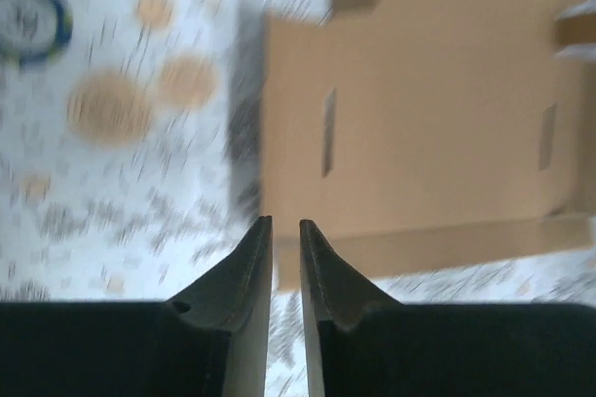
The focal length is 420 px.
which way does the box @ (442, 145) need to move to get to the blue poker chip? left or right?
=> Left
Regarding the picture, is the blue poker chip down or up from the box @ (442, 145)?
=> Up
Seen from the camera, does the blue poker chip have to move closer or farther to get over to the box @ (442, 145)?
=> Farther
